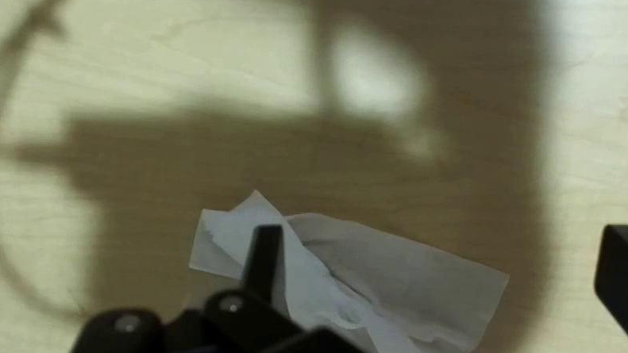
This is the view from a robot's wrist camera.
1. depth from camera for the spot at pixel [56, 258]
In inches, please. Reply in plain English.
I'd estimate 12.6 in.
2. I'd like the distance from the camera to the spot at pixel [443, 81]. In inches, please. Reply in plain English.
Roughly 11.6 in.
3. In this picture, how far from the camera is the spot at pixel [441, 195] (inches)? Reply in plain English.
I'd say 12.0 in.
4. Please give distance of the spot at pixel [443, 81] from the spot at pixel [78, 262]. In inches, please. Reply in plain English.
I get 8.5 in.
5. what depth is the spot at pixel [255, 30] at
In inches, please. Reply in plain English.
Somewhere near 11.5 in.
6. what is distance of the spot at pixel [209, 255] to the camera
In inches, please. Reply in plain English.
Close to 12.4 in.
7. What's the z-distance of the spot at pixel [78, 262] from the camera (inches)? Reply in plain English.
Depth: 12.6 in.
